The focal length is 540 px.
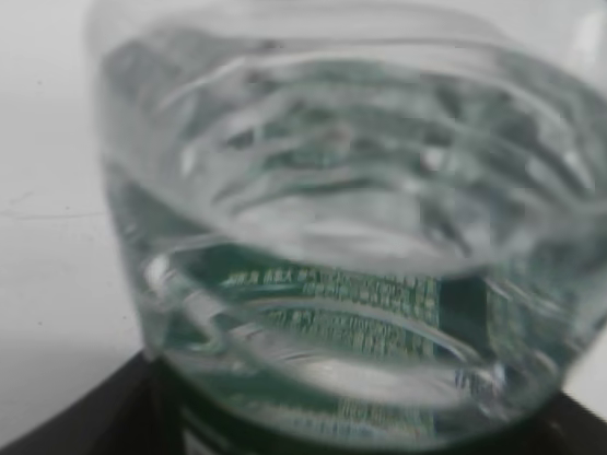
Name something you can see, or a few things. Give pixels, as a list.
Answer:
- bottle (370,230)

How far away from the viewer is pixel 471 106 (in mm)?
311

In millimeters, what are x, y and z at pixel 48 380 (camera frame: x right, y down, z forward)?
(-73, 44, 158)

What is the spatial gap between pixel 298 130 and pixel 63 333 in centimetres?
15.6

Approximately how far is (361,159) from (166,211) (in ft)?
0.333

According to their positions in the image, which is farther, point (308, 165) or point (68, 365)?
point (308, 165)

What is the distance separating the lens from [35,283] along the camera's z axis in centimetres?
18.9

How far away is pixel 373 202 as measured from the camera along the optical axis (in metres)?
0.244

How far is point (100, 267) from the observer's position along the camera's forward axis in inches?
7.76

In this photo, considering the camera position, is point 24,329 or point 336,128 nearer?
point 24,329

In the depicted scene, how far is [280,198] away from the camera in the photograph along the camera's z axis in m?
0.241

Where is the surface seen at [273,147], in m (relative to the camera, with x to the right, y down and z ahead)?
(-0.015, -0.040, 0.269)

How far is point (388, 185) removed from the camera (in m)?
0.255

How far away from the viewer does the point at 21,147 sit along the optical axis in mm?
252

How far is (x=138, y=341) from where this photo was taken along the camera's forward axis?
172 millimetres

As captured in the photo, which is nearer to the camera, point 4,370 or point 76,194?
point 4,370

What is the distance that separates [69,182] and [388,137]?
15.7 cm

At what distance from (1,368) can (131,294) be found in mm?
43
